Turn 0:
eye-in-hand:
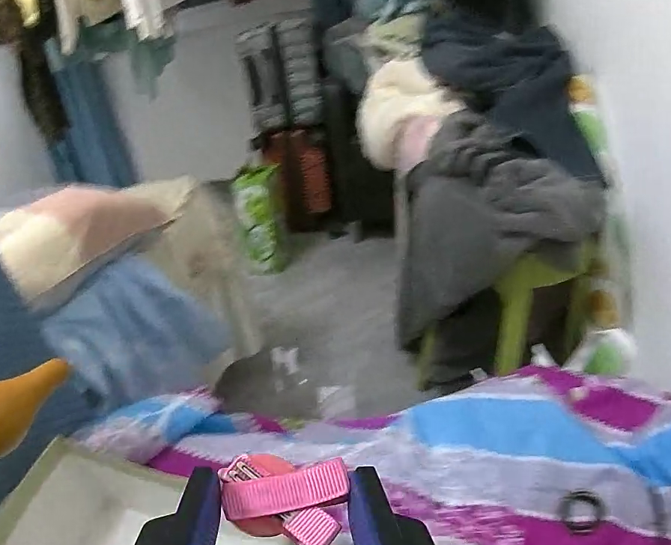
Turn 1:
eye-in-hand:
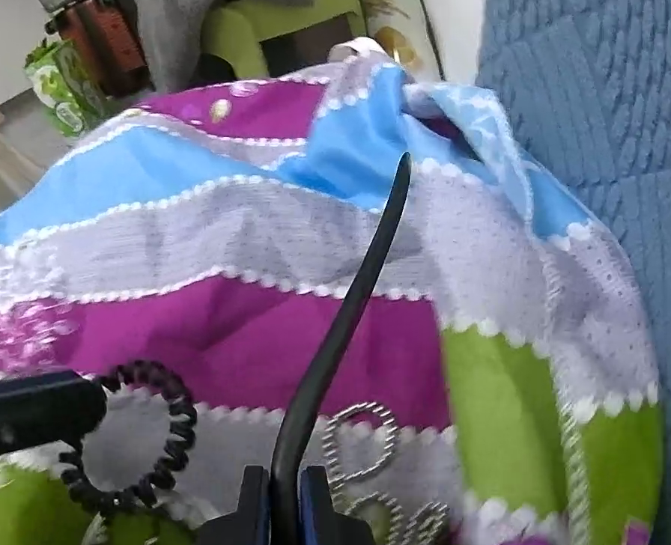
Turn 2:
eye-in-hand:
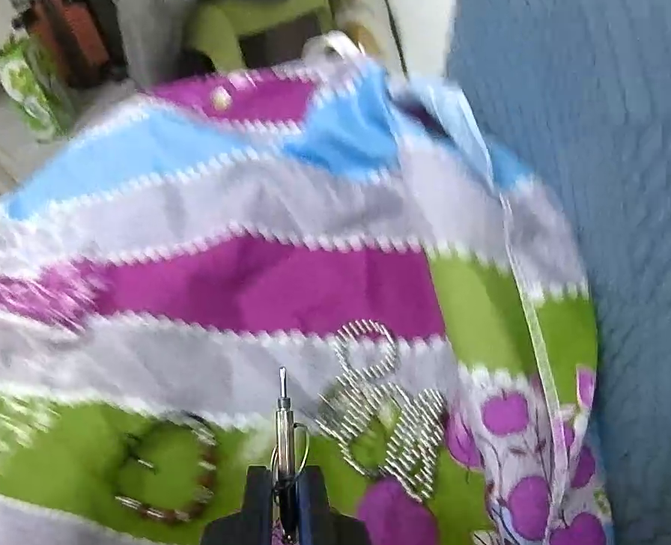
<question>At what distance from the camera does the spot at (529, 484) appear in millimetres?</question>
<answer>Roughly 143 mm.</answer>
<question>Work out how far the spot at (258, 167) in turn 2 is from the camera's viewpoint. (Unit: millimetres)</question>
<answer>I'd say 282 mm.</answer>
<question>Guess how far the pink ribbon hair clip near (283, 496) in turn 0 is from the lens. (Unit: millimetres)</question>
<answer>Estimated at 108 mm.</answer>
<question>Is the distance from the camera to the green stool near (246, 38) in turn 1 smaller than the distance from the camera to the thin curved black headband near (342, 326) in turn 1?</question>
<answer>No</answer>
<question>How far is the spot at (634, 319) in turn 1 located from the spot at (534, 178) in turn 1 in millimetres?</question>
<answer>About 60 mm.</answer>
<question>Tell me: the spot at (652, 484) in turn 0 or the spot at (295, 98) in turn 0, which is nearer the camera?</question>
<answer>That would be the spot at (652, 484) in turn 0.</answer>
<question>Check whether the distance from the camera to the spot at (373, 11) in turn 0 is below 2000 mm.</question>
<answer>Yes</answer>
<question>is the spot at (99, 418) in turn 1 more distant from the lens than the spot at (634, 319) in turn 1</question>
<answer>Yes</answer>
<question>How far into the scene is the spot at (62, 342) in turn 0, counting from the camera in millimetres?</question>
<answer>Looks like 475 mm.</answer>
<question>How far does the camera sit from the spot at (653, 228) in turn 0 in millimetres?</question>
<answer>About 692 mm from the camera.</answer>
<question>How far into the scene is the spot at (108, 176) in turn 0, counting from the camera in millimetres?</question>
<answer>The depth is 2347 mm.</answer>
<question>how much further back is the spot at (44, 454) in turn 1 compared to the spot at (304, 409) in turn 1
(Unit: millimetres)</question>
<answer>Estimated 45 mm.</answer>
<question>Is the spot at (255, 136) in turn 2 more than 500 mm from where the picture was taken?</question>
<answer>No</answer>
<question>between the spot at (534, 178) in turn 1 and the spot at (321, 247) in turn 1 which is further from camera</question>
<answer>That's the spot at (321, 247) in turn 1.</answer>
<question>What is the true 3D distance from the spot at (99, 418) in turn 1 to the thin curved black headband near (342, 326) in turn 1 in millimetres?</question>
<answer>Around 85 mm, point to point.</answer>
